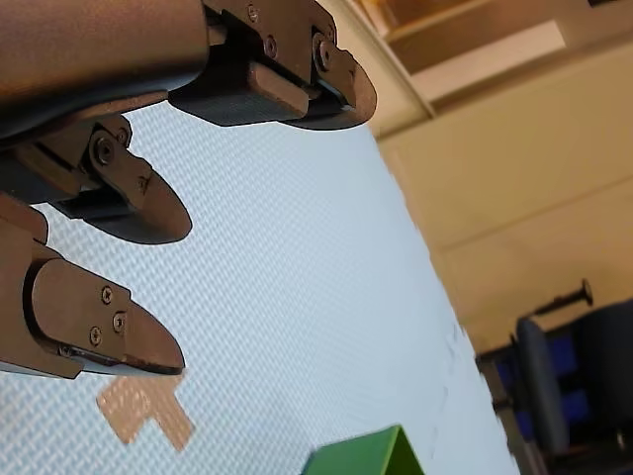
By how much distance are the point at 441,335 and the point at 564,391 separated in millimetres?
1879

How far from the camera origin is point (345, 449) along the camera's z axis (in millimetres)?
287

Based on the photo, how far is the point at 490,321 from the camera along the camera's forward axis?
236.2 centimetres

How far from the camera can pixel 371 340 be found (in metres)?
0.411

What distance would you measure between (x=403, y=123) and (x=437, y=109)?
0.463 feet

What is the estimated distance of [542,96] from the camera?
2006mm

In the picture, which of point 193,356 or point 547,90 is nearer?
point 193,356

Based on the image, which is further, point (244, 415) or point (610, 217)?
point (610, 217)

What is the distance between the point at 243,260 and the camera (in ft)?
1.020

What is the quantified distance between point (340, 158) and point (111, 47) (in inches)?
16.46

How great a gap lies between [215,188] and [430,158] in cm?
203.4

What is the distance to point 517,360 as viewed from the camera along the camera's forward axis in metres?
1.914

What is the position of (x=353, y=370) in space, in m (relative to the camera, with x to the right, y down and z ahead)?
(0.046, 0.056, 0.374)

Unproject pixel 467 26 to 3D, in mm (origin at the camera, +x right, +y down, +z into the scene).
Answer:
(709, -888, 2166)

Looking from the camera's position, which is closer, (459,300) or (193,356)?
(193,356)

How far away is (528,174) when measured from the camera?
6.947 ft

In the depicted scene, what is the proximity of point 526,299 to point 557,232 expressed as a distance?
28.4cm

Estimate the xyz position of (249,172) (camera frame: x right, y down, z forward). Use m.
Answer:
(-0.012, -0.052, 0.350)

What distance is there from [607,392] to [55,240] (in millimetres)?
2179

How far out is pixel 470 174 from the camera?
2197 mm

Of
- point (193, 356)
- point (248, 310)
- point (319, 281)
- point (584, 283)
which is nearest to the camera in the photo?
point (193, 356)

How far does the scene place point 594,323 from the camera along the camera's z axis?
79.55 inches

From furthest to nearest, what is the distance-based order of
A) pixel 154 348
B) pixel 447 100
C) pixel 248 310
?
pixel 447 100 > pixel 248 310 > pixel 154 348
